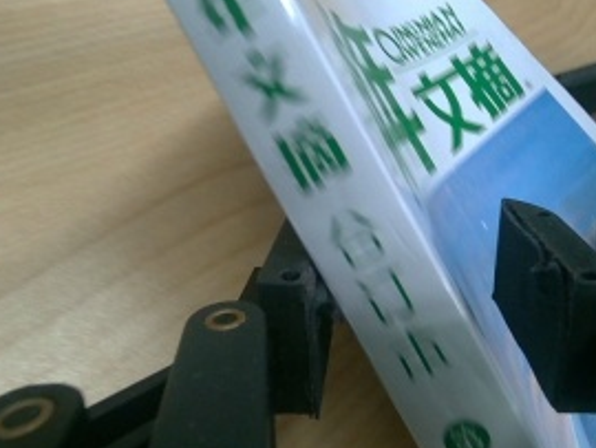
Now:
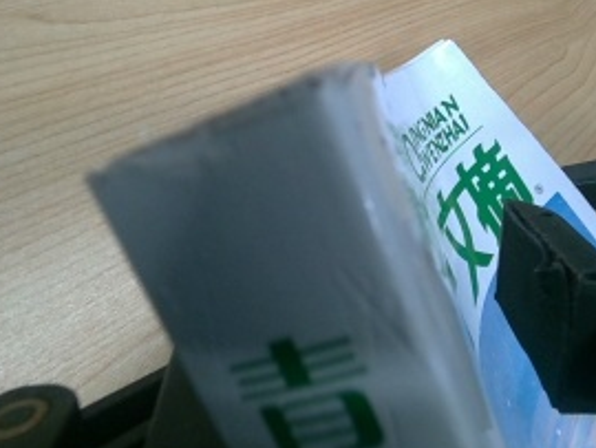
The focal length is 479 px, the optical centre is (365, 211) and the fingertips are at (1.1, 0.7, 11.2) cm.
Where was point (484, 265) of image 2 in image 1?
[472, 131]
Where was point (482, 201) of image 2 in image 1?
[476, 85]
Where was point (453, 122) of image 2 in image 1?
[449, 24]
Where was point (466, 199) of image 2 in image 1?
[459, 82]
